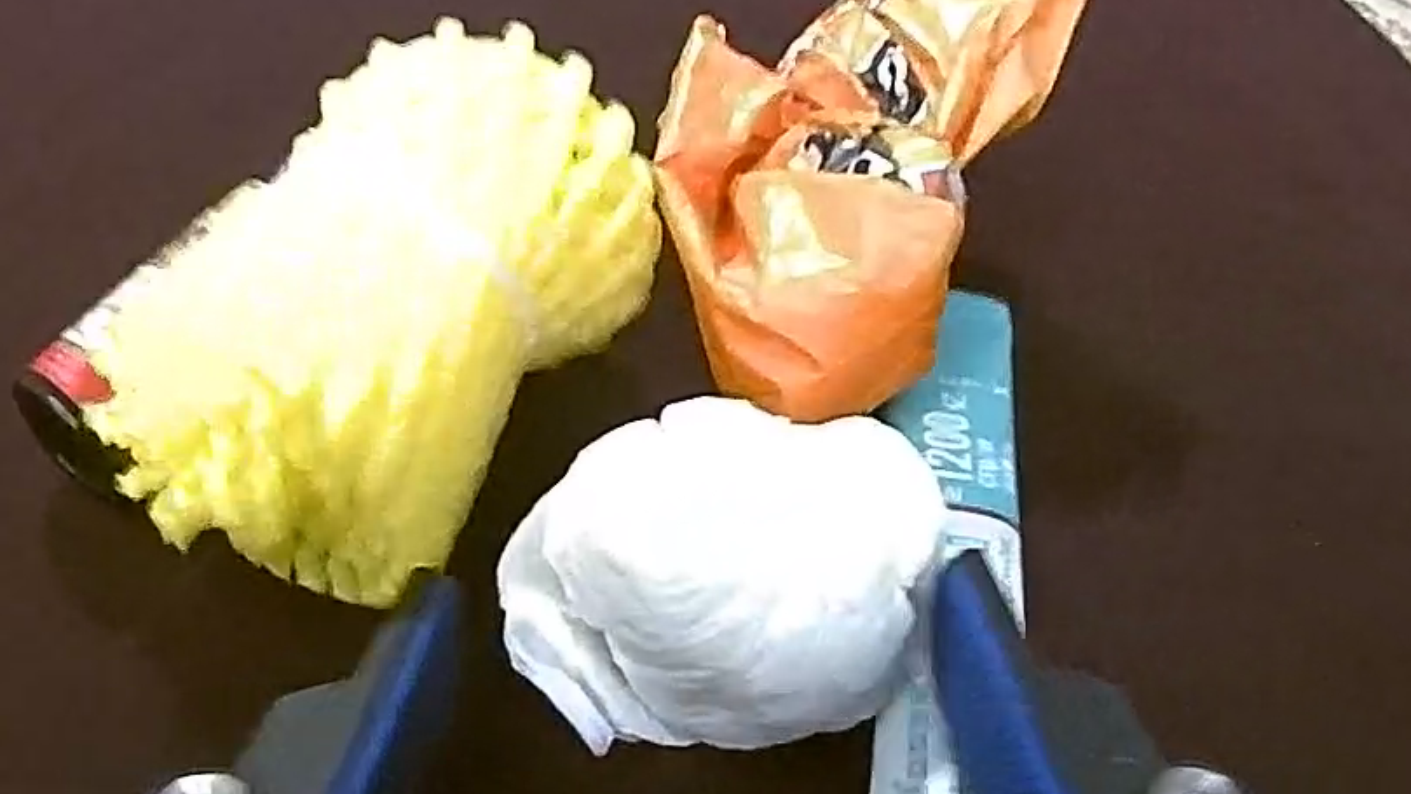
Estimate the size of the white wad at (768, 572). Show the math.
Real size ≈ 4.9 cm
Edge pixels: (497, 579), (935, 569)
Apparent size = √((935 - 497)² + (579 - 569)²) = 438 px
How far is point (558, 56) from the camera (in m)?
0.218
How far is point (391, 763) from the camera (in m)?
0.086
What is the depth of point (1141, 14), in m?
0.253
